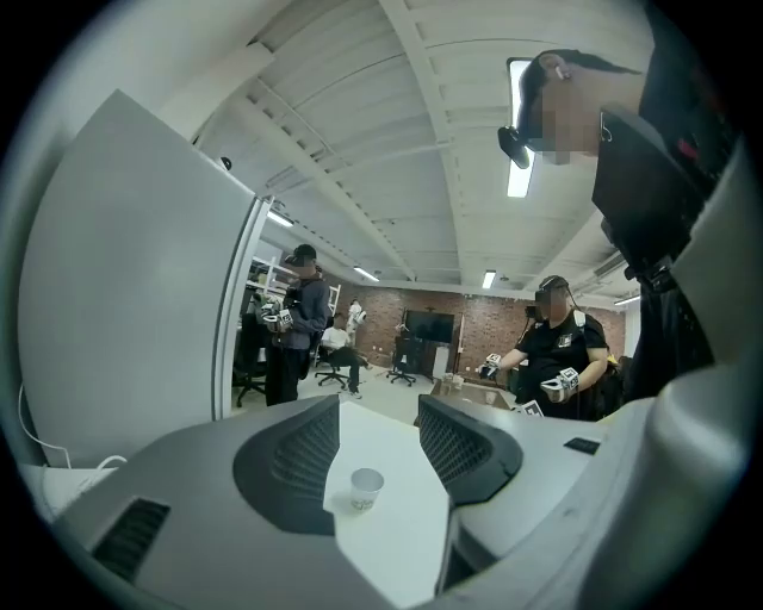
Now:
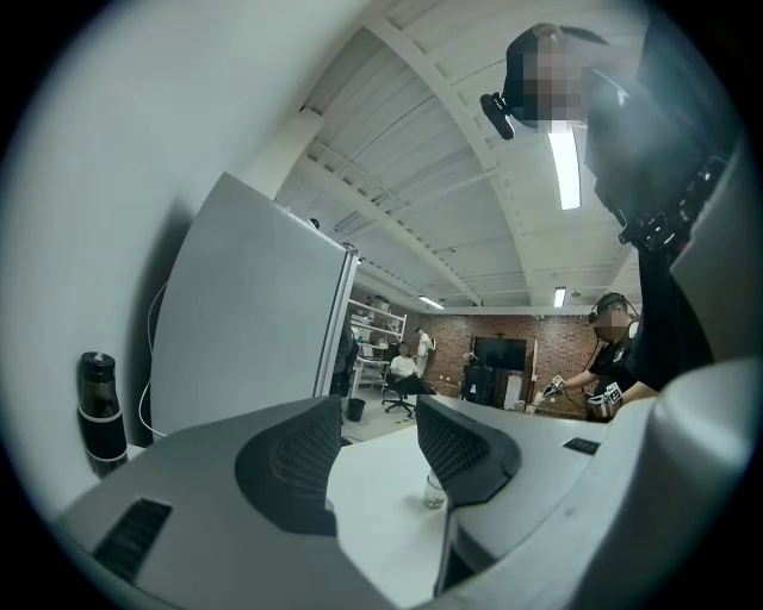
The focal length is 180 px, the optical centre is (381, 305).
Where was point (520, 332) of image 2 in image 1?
[449, 308]
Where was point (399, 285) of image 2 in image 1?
[334, 254]
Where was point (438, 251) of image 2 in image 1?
[376, 222]
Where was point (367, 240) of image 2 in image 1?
[301, 200]
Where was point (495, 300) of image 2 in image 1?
[428, 277]
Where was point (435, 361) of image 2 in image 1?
[368, 332]
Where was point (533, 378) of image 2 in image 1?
[459, 350]
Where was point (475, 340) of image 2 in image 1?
[406, 313]
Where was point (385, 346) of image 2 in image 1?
hidden
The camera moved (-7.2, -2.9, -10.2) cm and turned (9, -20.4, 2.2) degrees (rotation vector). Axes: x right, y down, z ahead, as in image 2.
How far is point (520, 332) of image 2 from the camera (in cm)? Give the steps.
Same point in image 1: (449, 308)
Lens distortion: too large to triangulate
Depth: about 406.0 cm
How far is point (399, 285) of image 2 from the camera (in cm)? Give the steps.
Same point in image 1: (334, 254)
Lens distortion: small
Without the rotation = (334, 254) rotated by (-9, 20.4, -2.2) degrees = (398, 285)
Shift in x = 398 - 399 = -1 px, too small to triangulate
Depth: about 498.3 cm
